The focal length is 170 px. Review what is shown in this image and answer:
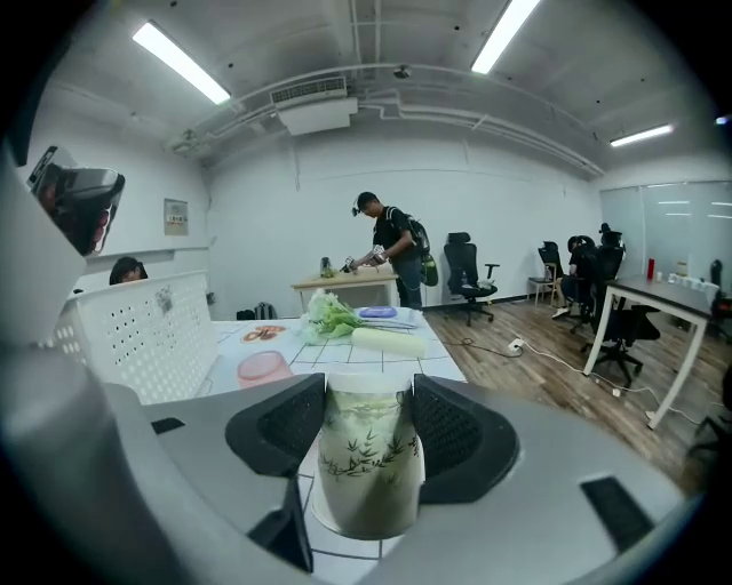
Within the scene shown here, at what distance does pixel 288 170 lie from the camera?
7.128 ft

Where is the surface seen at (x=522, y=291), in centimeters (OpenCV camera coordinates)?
(274.9, -1.5, 247.8)

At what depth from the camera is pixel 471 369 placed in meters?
1.252

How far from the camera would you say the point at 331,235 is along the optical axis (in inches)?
94.35

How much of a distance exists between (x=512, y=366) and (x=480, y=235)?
196.4 cm

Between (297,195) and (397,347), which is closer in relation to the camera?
(397,347)

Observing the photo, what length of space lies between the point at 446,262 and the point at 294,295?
237.5 cm

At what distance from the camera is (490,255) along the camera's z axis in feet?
7.792

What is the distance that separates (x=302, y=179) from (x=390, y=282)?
2.082 metres

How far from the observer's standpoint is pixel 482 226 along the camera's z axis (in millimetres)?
2283

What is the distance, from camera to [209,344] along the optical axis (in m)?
0.309

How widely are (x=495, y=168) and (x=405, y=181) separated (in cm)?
159.4

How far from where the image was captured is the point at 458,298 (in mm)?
2509

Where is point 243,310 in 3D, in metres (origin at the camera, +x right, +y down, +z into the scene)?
(-2.156, 0.303, 2.622)

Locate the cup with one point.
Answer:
[366, 469]

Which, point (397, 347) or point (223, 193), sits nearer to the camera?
point (397, 347)

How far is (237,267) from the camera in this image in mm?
2478
